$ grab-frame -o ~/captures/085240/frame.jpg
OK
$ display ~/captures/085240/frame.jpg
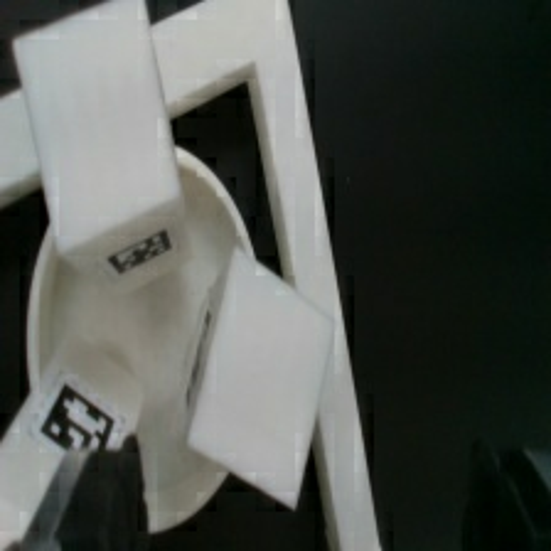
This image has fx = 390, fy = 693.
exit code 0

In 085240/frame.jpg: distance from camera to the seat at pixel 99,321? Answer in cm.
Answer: about 19.0 centimeters
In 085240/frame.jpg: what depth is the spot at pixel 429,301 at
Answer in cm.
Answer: about 23.8 centimeters
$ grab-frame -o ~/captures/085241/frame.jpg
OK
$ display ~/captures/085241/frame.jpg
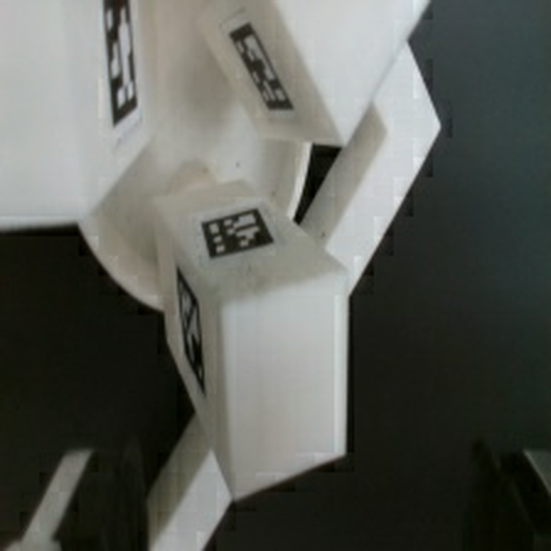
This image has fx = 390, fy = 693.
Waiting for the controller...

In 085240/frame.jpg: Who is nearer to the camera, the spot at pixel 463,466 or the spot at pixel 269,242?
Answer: the spot at pixel 269,242
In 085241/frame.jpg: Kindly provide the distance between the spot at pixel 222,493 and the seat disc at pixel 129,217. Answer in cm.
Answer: about 8.7 centimeters
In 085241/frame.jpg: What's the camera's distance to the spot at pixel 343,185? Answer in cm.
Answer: about 18.8 centimeters
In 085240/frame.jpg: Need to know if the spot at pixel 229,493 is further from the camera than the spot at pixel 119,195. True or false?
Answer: true
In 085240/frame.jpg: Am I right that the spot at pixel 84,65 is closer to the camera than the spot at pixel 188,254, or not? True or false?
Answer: true
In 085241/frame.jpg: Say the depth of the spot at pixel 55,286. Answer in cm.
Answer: about 18.3 centimeters
